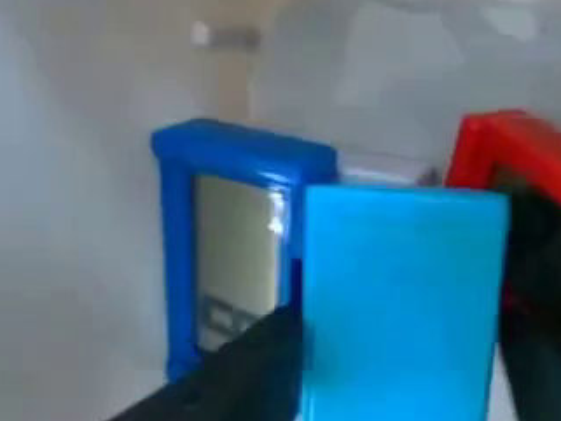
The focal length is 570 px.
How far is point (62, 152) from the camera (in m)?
0.10
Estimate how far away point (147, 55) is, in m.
0.12
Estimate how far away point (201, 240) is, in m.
0.13
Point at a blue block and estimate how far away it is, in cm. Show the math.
Pixel: (406, 245)
Edge pixels: (309, 356), (492, 362)
Span in pixels = √((492 − 309)² + (362 − 356)²) = 183 px
Physical span ≈ 3.1 cm
Distance = focal length × physical span / span in pixels = 570 × 3.1 / 183 = 9.7 cm
